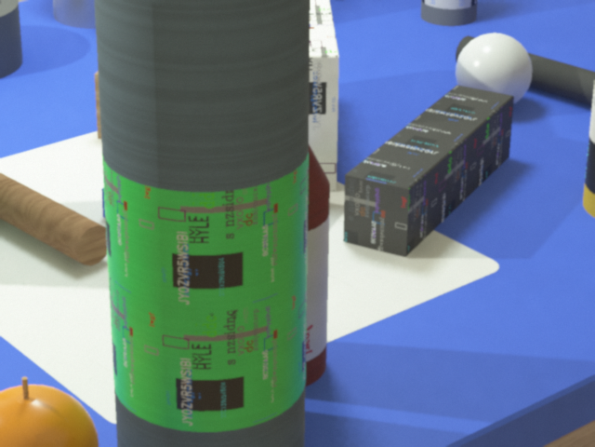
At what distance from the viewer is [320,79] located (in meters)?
0.947

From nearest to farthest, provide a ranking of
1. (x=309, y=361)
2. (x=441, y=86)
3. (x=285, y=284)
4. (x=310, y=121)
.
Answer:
(x=285, y=284) → (x=309, y=361) → (x=310, y=121) → (x=441, y=86)

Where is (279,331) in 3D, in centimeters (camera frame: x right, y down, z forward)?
(-0.8, 4.6, 65.8)

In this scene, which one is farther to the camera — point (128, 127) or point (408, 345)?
point (408, 345)

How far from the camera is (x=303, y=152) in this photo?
0.639 meters

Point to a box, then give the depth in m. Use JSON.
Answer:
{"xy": [427, 169], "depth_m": 0.903}

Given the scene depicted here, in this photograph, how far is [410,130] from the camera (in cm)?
95.6

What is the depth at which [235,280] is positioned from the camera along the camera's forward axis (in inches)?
24.95

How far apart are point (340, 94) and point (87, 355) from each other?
15.79 inches

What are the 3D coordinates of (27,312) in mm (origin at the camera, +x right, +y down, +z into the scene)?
(-148, 49, 838)

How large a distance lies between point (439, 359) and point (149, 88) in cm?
26.9

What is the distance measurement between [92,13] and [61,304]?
0.466 metres

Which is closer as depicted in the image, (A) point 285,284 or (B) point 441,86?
(A) point 285,284

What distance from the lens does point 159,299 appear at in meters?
0.639

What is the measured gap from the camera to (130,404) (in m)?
0.677

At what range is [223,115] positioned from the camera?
600 mm

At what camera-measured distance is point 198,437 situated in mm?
666

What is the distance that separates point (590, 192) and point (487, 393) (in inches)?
8.92
